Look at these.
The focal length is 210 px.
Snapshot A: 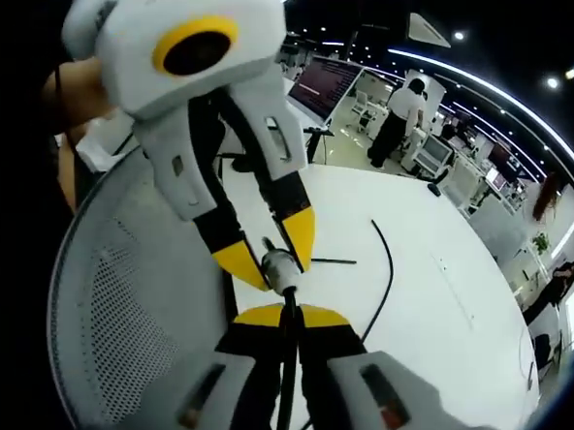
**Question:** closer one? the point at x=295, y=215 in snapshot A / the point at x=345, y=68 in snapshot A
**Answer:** The point at x=295, y=215 in snapshot A.

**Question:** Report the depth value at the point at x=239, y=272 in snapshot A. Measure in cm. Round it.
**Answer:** 11cm.

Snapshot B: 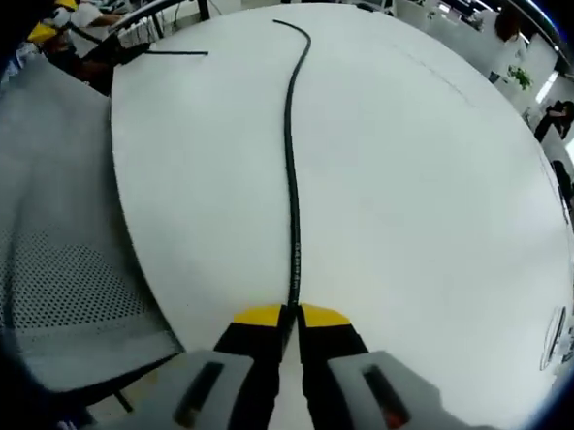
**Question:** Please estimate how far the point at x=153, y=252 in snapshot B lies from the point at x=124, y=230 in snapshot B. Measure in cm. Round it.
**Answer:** 4cm.

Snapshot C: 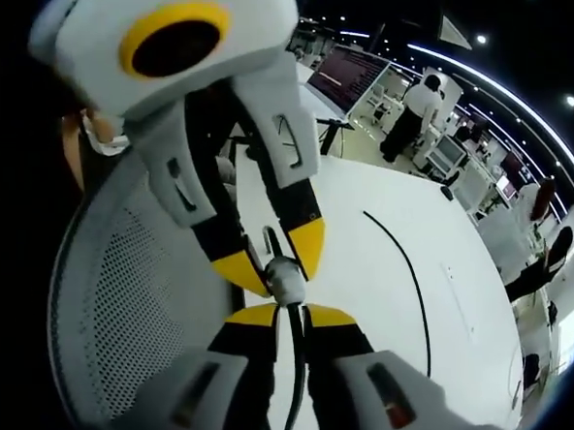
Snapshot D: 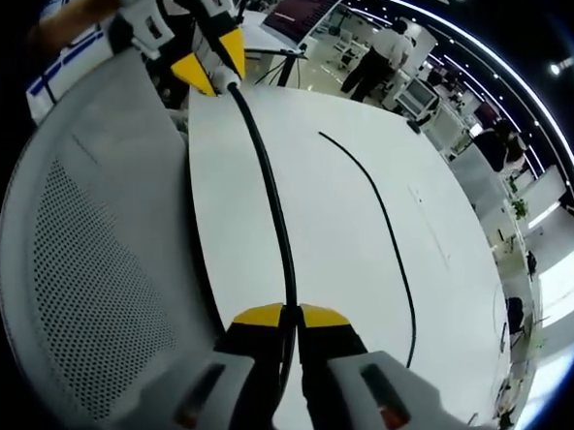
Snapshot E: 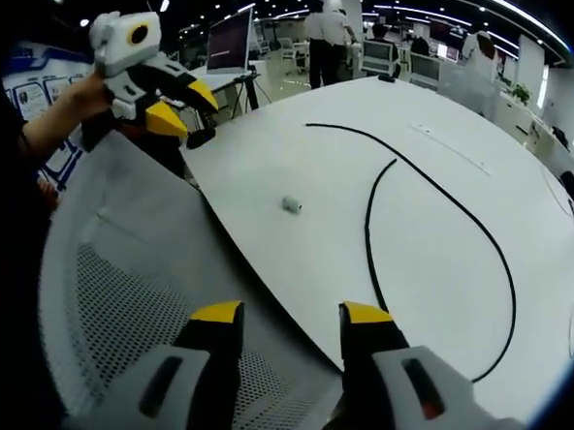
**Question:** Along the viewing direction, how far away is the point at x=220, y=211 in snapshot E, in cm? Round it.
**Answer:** 36cm.

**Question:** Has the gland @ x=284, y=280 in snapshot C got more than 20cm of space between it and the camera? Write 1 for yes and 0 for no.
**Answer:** 0

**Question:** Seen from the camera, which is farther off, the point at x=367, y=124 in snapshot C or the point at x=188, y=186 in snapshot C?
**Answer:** The point at x=367, y=124 in snapshot C.

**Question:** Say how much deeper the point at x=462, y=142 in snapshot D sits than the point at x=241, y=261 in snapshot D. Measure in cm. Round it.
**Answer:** 135cm.

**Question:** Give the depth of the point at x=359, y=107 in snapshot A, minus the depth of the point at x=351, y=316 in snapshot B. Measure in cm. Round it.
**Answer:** 363cm.

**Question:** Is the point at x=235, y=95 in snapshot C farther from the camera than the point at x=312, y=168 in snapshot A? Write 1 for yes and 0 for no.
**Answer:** 0

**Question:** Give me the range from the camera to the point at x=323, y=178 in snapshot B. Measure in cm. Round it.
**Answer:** 15cm.

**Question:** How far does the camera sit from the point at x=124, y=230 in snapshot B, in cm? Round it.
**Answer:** 13cm.

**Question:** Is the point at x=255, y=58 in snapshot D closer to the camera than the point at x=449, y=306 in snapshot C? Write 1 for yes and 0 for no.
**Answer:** 0

